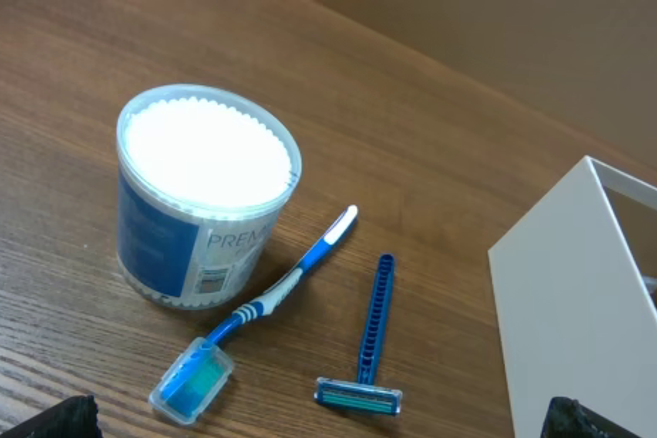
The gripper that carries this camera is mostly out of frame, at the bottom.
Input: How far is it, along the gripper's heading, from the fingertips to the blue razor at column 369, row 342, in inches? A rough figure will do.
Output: Close to 6 inches.
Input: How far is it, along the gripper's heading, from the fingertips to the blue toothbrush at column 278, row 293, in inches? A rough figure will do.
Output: Close to 6 inches.
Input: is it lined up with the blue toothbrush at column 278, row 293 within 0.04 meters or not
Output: no
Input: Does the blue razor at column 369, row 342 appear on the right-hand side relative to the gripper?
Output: yes
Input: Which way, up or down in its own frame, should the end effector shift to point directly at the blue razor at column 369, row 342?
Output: Go down.
